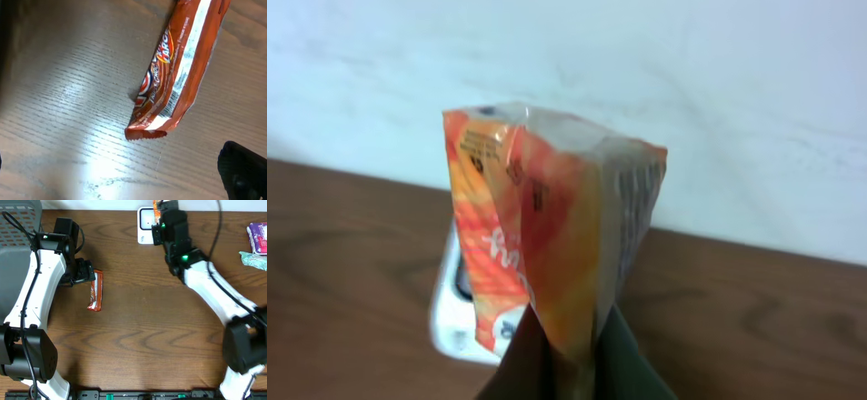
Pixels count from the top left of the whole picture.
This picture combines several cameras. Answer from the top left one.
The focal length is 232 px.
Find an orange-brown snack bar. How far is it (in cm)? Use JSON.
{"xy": [180, 51], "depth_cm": 19.3}
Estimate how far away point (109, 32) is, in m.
0.224
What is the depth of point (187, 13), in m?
0.185
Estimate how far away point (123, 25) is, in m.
0.221
